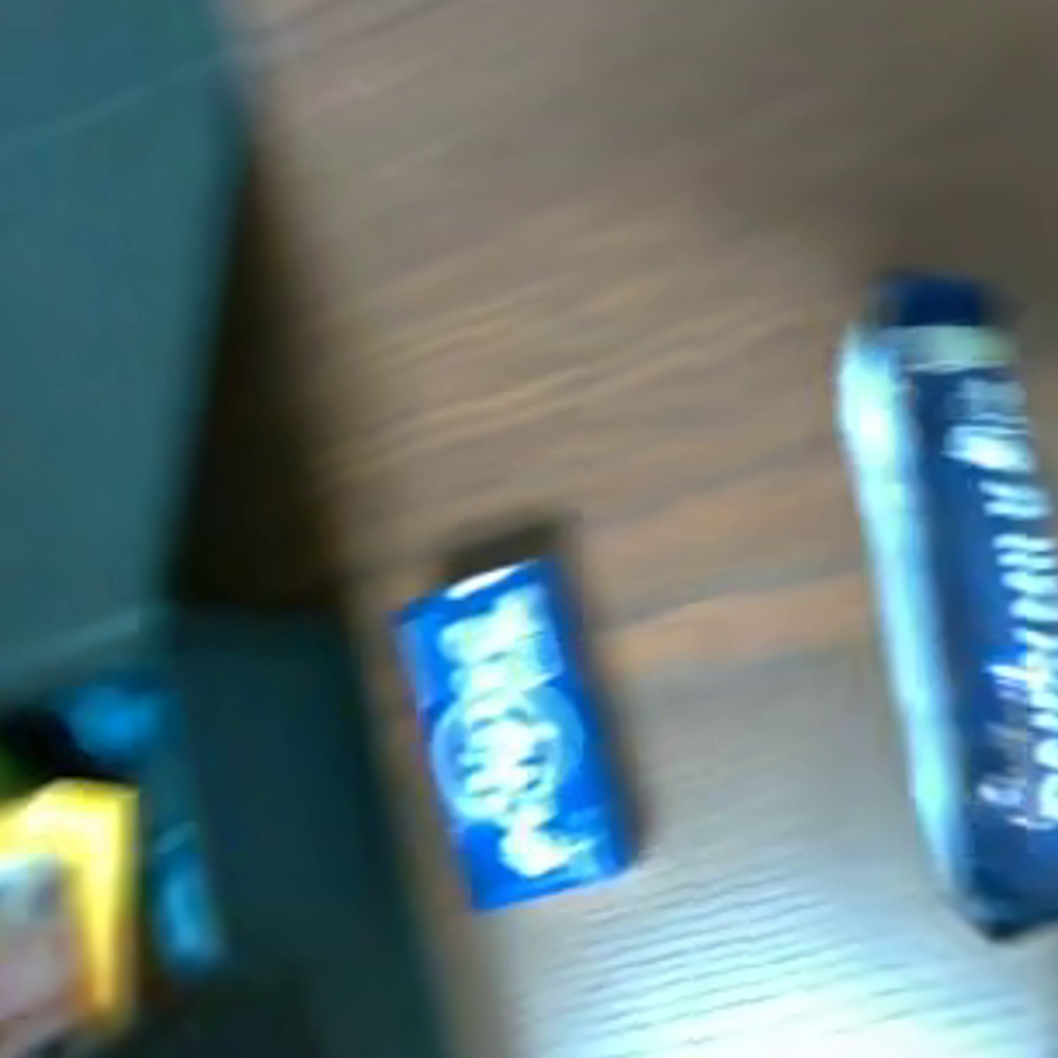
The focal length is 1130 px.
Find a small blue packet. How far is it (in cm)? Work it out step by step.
Position in the image: (952, 490)
Edge pixels: (910, 276), (1037, 923)
Apparent size = √((1037 - 910)² + (923 - 276)²) = 659 px
True size ≈ 14.3 cm
Distance from the camera = focal length × true size / apparent size = 1130 × 14.3 / 659 = 24.5 cm
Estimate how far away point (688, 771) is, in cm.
27.9
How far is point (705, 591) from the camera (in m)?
0.280
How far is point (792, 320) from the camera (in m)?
0.277
